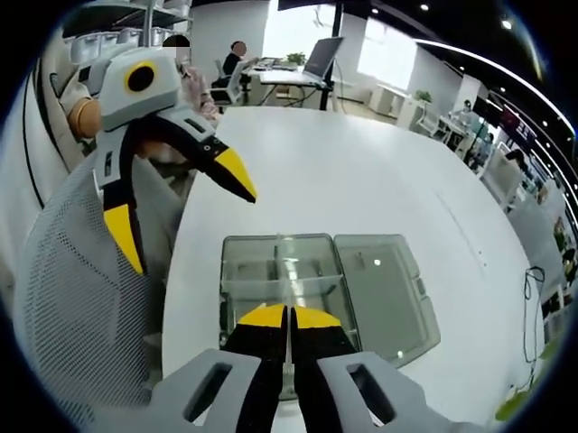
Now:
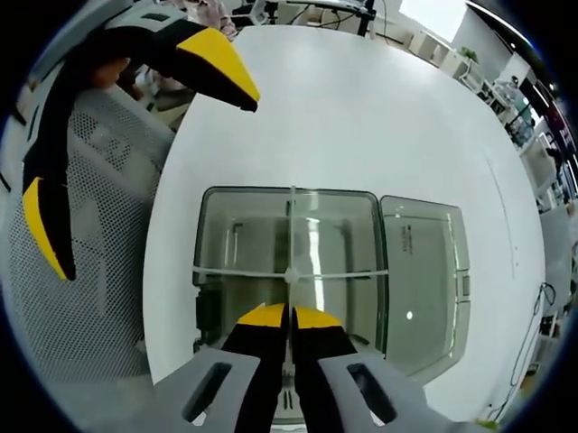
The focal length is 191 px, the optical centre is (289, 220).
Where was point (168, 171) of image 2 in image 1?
[183, 230]
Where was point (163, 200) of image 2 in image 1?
[180, 251]
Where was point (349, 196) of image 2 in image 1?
[312, 238]
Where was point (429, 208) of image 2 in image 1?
[375, 239]
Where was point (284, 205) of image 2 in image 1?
[272, 249]
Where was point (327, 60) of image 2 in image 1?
[296, 140]
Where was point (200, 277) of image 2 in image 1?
[221, 291]
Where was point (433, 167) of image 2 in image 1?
[383, 211]
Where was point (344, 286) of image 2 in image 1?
[320, 301]
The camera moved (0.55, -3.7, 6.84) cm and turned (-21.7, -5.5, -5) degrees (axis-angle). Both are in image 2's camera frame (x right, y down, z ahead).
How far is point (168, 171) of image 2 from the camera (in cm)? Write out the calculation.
Same point in image 1: (183, 230)
Lens distortion: too large to triangulate
Depth by eye: about 16.9 cm
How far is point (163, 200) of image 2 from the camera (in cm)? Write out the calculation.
Same point in image 1: (180, 251)
Lens distortion: too large to triangulate
Depth by eye: about 15.9 cm
